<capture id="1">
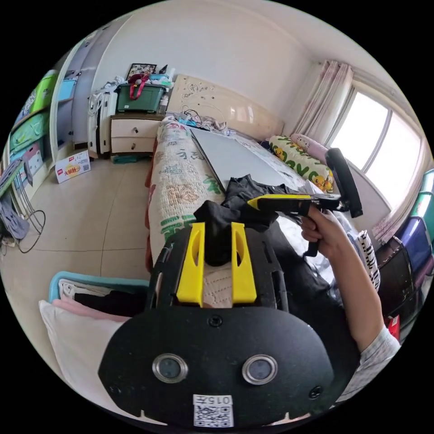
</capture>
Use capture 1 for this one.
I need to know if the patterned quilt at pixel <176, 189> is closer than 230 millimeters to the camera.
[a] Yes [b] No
b
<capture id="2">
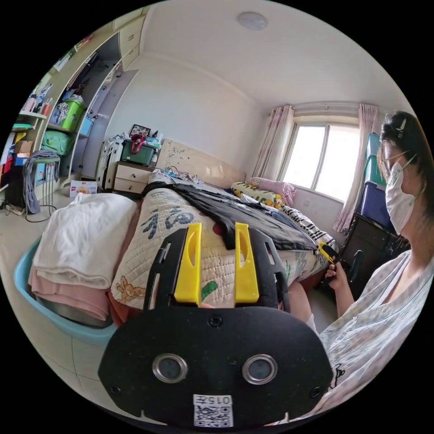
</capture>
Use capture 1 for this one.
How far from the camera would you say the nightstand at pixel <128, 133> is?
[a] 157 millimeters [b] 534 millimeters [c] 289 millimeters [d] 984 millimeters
d
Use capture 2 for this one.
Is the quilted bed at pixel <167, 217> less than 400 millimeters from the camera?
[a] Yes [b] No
a
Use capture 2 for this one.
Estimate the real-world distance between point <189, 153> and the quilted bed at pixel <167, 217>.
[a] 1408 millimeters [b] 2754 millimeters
b
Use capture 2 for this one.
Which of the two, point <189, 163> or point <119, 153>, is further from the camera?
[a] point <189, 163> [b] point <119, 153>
a
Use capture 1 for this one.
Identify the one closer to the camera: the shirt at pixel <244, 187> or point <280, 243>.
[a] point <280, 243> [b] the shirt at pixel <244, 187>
a
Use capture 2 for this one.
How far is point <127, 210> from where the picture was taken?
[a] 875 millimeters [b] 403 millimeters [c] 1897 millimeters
b
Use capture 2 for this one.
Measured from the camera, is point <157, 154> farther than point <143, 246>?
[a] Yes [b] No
a
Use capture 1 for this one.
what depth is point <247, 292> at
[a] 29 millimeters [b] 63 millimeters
b
